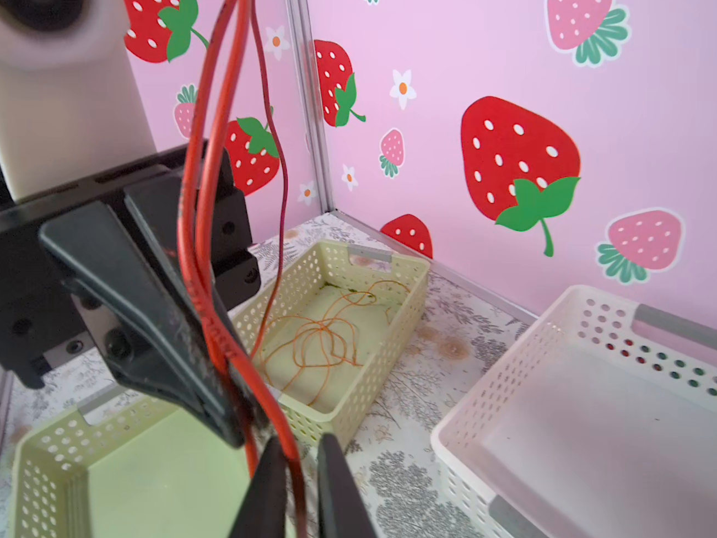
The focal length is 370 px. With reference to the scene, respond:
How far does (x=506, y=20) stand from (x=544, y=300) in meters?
0.36

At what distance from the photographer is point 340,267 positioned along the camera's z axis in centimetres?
66.0

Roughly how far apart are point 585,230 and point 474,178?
6.47 inches

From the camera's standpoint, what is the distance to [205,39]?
66.6 cm

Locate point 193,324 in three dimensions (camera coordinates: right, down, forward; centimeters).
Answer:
(-4.3, 1.3, 9.1)

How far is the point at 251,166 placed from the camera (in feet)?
2.71

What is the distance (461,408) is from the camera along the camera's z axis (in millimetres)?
378

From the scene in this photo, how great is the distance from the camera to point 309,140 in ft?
2.92

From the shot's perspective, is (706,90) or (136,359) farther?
(706,90)

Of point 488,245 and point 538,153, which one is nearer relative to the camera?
point 538,153

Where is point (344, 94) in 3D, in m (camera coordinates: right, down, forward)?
(-0.035, -0.346, 0.767)

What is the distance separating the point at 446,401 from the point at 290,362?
21.5cm

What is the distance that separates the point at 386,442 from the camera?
44.5 centimetres

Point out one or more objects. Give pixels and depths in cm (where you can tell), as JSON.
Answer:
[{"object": "shallow green basket", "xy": [47, 440], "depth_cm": 38.8}, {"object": "orange cable", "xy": [322, 329]}, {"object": "white perforated basket", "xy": [672, 319], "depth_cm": 45.7}]

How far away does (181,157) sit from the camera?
14.0cm

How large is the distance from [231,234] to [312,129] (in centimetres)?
77.5

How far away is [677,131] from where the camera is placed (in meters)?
0.40

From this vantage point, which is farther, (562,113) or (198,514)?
(562,113)
